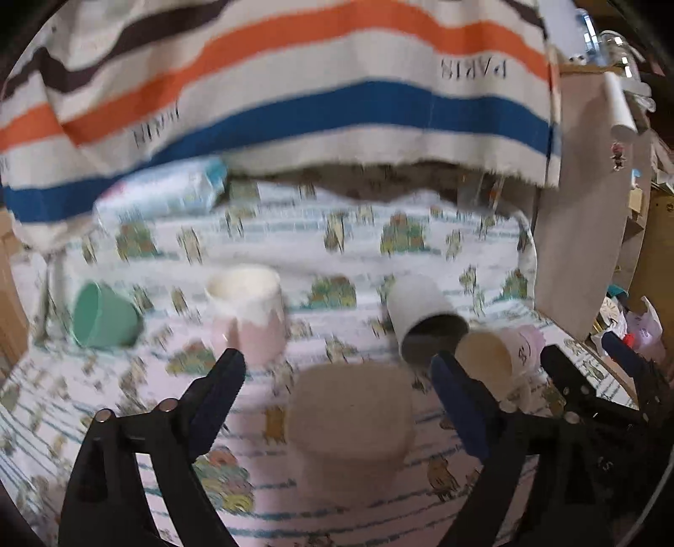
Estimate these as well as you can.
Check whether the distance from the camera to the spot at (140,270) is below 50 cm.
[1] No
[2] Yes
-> [2]
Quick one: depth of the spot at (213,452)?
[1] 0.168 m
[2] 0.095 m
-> [1]
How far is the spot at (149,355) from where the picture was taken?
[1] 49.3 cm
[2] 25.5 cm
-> [2]
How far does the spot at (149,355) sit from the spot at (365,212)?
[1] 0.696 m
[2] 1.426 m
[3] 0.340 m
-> [3]
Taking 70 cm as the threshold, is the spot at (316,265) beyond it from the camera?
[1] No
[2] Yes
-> [1]
